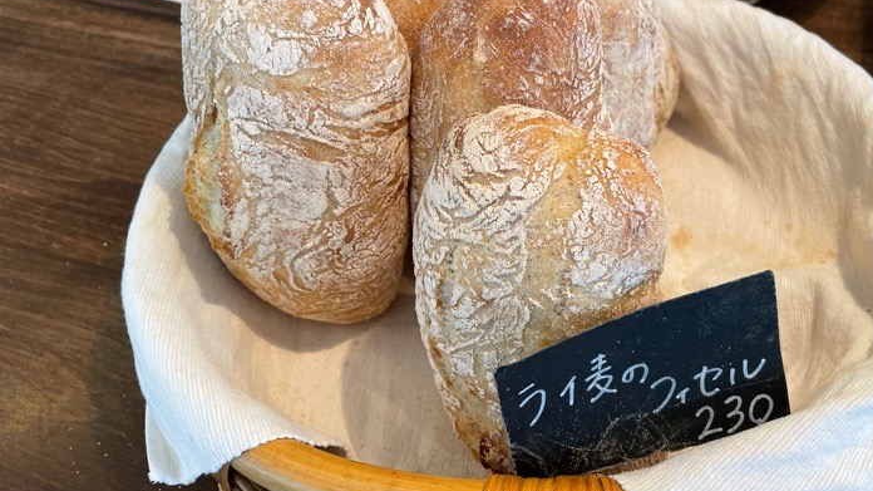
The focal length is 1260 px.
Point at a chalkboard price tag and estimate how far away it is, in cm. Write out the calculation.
Pixel: (649, 382)
Endpoints: (506, 430), (777, 337)
Span in pixels = sqrt((777 - 506)^2 + (430 - 337)^2) = 287 px
Real span ≈ 8.9 cm
Depth = focal length * real span / span in pixels = 1260 * 8.9 / 287 = 39.1 cm
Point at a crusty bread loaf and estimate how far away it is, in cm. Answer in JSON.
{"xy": [299, 127], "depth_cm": 44.0}
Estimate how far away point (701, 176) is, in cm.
58.8
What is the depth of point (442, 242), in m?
0.41
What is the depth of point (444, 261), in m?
0.41
